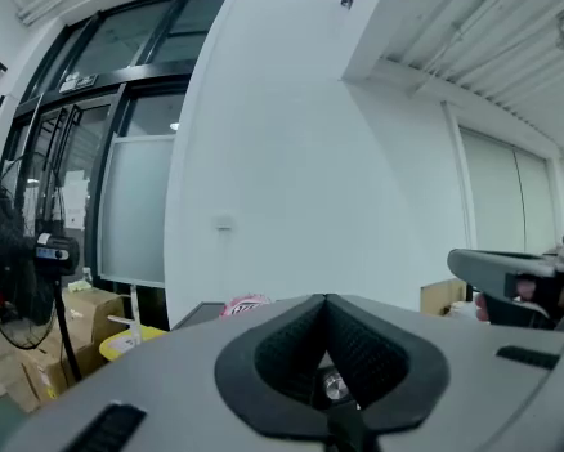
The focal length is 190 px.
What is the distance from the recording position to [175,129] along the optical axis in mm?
1572

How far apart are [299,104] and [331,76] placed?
1.349ft

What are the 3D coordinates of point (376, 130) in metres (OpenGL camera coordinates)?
(0.692, 0.719, -1.228)

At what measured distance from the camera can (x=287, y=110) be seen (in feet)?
3.963

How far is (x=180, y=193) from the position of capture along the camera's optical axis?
45.99 inches

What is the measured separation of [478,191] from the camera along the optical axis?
1497mm

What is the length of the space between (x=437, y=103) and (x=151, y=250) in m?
2.899

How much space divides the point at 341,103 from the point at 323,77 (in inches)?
10.67

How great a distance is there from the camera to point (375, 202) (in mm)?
1208

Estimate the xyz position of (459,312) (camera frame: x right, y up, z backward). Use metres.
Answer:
(1.254, -0.695, -1.015)

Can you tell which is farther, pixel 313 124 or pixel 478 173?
pixel 478 173

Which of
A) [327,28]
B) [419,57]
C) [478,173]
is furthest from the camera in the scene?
[478,173]

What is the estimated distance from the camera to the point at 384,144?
122.7 cm

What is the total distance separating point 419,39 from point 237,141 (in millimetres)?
1646

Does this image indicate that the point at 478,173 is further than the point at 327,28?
Yes

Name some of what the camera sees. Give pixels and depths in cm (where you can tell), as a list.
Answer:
- washing machine (201, 314): 76.3 cm
- white wall (300, 138): 120.4 cm
- fan (9, 267)
- pink bag (247, 304)

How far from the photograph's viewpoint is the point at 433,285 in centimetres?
116.7

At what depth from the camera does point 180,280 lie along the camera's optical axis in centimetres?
114.9
